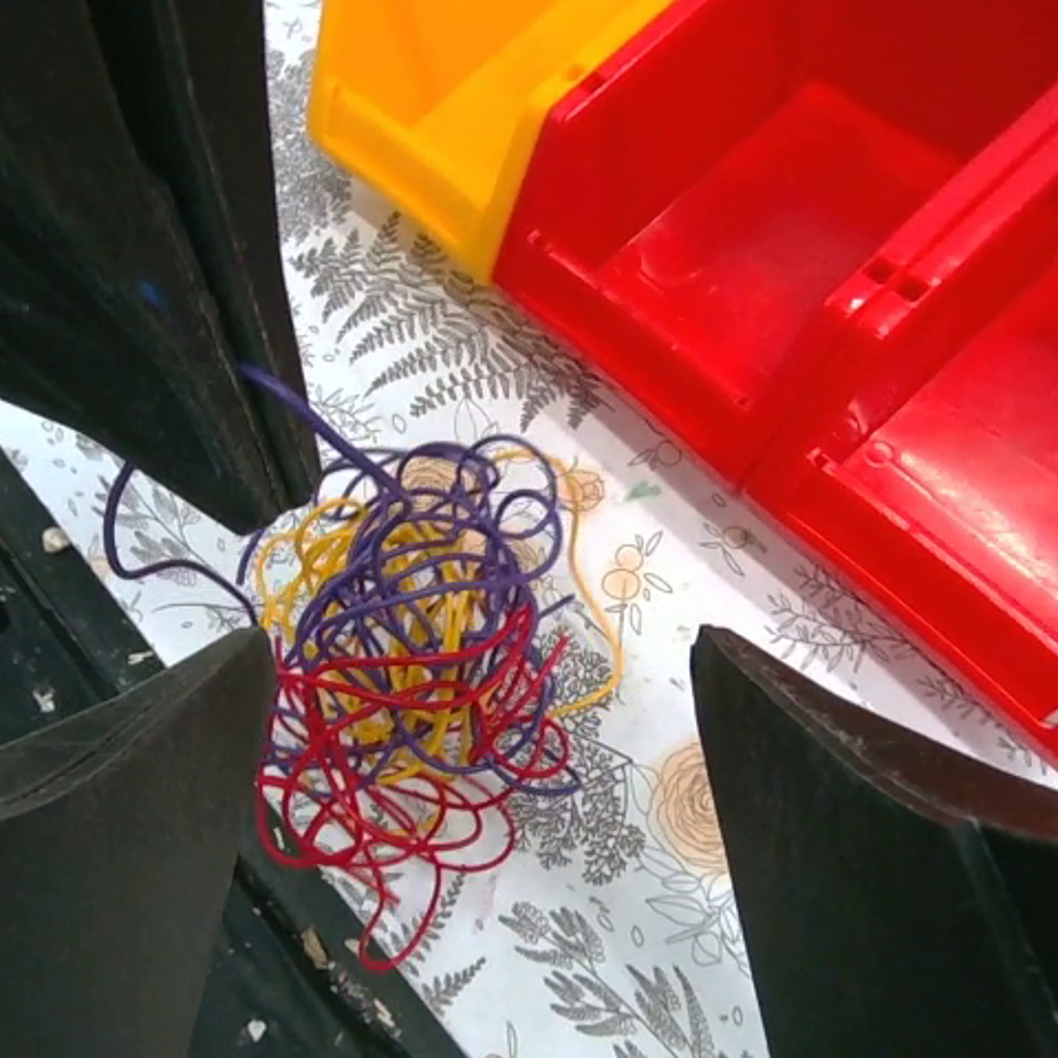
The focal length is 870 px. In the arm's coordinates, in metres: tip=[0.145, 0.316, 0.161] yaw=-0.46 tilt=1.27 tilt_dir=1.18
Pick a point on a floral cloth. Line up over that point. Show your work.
Floral cloth: pixel (598, 948)
Going straight down, the gripper lands at: (583, 766)
Offset right in the image ≈ 0.002 m
Offset up in the image ≈ -0.054 m
Image right, in the arm's axes = (cos(yaw), sin(yaw)) = (cos(-0.46), sin(-0.46)) = (0.896, -0.444)
Image up, in the arm's axes = (-sin(yaw), cos(yaw)) = (0.444, 0.896)
Move = offset right × image right + offset up × image up = 0.002 × (0.896, -0.444) + (-0.054) × (0.444, 0.896) = (-0.022, -0.049) m
Goal = tip + move = (0.145, 0.316) + (-0.022, -0.049) = (0.123, 0.267) m
Length of the move = √((-0.022)² + (-0.049)²) = 0.054 m
Lined up before the move (within 0.02 m)? 0.054 ≥ 0.02, so no
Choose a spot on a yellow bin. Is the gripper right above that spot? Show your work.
Yellow bin: pixel (435, 93)
Going straight down, the gripper lands at: (583, 766)
Offset right in the image ≈ -0.052 m
Offset up in the image ≈ 0.291 m
Image right, in the arm's axes = (cos(yaw), sin(yaw)) = (cos(-0.46), sin(-0.46)) = (0.896, -0.444)
Image up, in the arm's axes = (-sin(yaw), cos(yaw)) = (0.444, 0.896)
Move = offset right × image right + offset up × image up = -0.052 × (0.896, -0.444) + 0.291 × (0.444, 0.896) = (0.083, 0.284) m
Goal = tip + move = (0.145, 0.316) + (0.083, 0.284) = (0.228, 0.600) m
Length of the move = √(0.083² + 0.284²) = 0.296 m
Lined up (within 0.02 m)? 0.296 ≥ 0.02, so no
